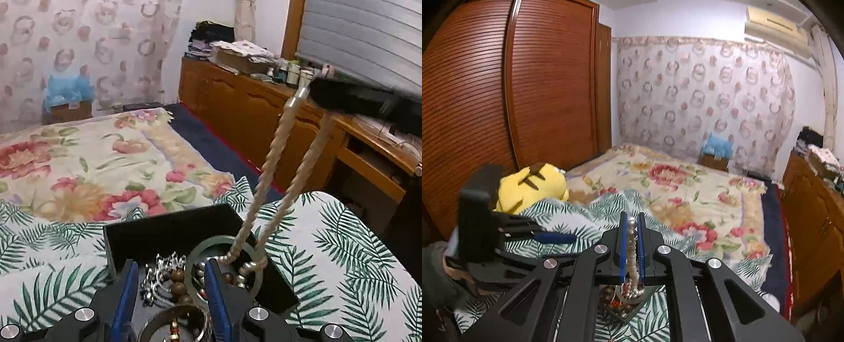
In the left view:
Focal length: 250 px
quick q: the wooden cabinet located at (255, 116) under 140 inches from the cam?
yep

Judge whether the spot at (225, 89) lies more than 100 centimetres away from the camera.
yep

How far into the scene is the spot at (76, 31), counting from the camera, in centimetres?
Estimated at 146.8 centimetres.

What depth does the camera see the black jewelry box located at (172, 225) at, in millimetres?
Roughly 234 millimetres.

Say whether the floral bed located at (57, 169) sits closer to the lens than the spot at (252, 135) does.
yep

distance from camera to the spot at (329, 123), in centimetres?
Roughly 12.1 centimetres.

